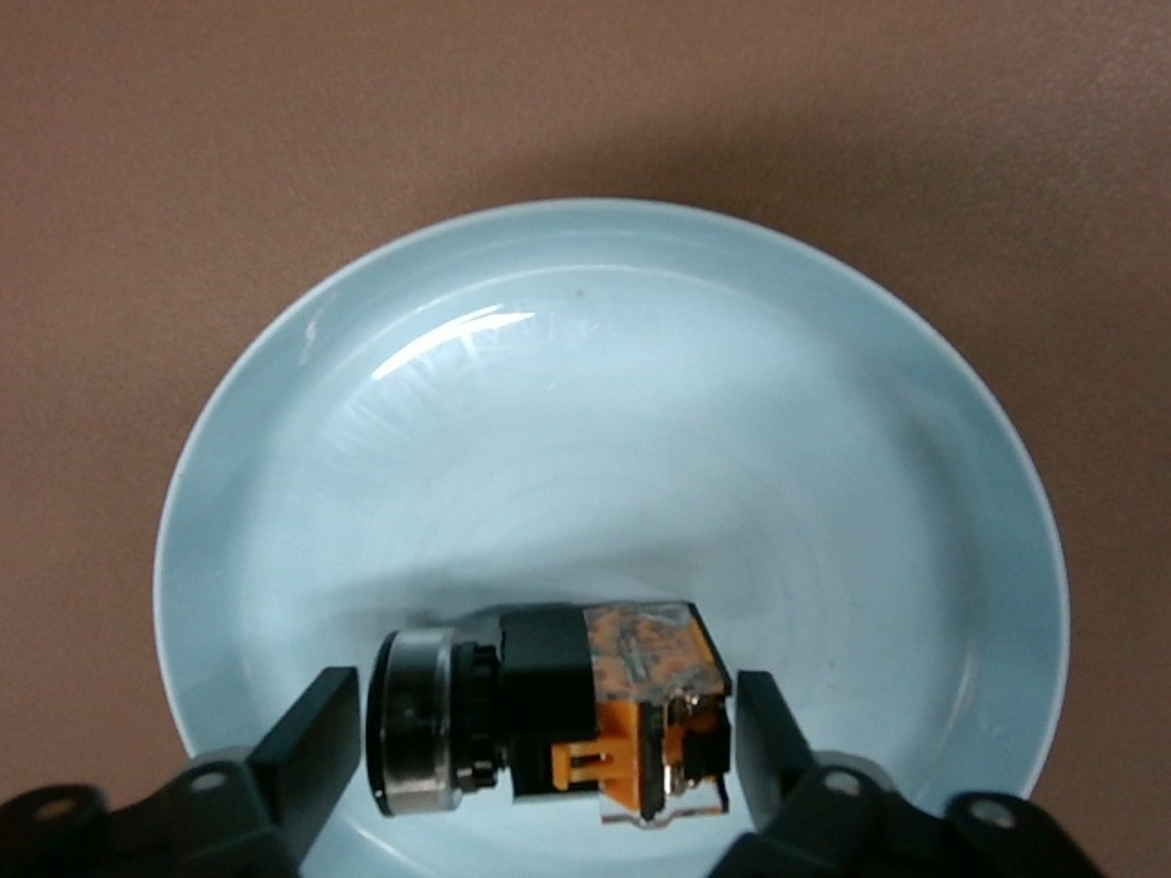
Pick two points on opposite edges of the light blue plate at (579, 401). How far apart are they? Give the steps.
Actual span ≈ 16.6 cm
Edges: (181, 458), (1053, 525)
Span in the image = √((1053 − 181)² + (525 − 458)²) = 875 px
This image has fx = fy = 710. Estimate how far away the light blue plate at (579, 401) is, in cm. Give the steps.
Distance = focal length × actual span / span in the image = 710 × 16.6 / 875 = 13.5 cm
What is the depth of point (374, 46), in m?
0.14
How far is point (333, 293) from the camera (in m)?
0.13
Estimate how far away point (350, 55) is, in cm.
13.7
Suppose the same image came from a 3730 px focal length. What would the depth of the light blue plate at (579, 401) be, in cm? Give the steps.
Distance = focal length × actual span / span in the image = 3730 × 16.6 / 875 = 70.8 cm
